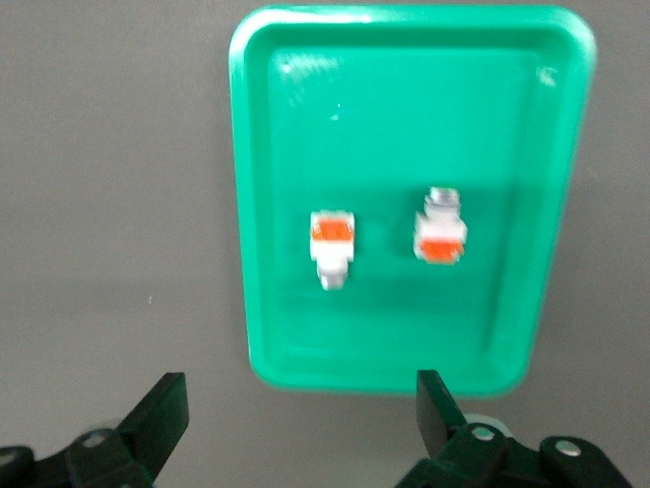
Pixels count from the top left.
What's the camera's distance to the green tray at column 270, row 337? Approximately 387 mm
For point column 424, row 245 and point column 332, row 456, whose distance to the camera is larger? Point column 332, row 456
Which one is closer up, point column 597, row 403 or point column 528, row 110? Point column 528, row 110
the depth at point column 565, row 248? Approximately 355 mm
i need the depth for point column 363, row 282 Approximately 375 mm
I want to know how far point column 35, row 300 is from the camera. Approximately 404 mm
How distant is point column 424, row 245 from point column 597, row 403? Approximately 275 mm
